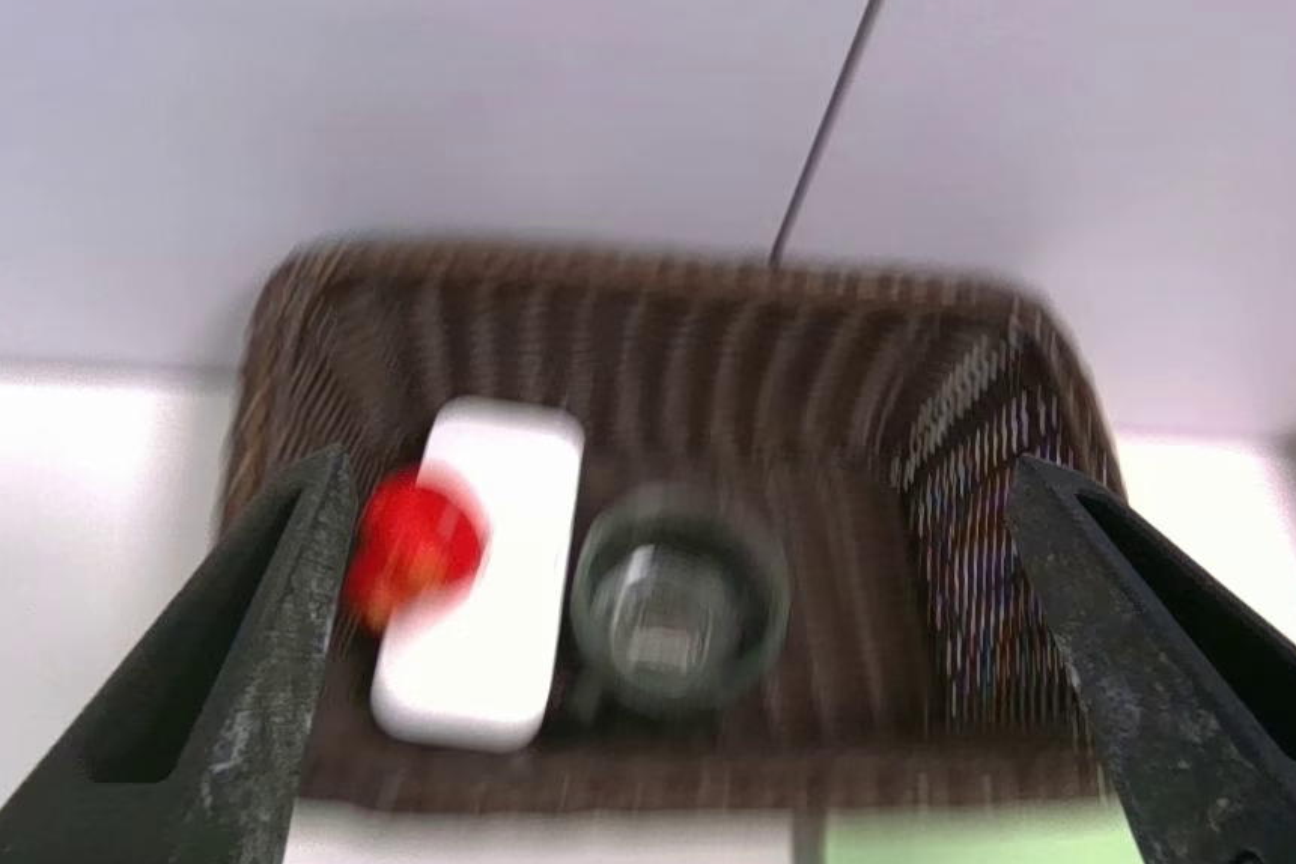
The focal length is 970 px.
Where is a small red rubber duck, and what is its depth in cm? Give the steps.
Pixel: (423, 538)
Edge pixels: (373, 491), (431, 591)
Size in pixels = sqrt((431 - 373)**2 + (591 - 491)**2) = 116 px
Physical size ~ 4.0 cm
Depth = focal length * physical size / size in pixels = 970 * 4.0 / 116 = 33.4 cm
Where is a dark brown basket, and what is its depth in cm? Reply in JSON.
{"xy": [845, 395], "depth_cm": 41.1}
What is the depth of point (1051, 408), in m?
0.360
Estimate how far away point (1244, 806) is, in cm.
7.7
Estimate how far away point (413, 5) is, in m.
0.275
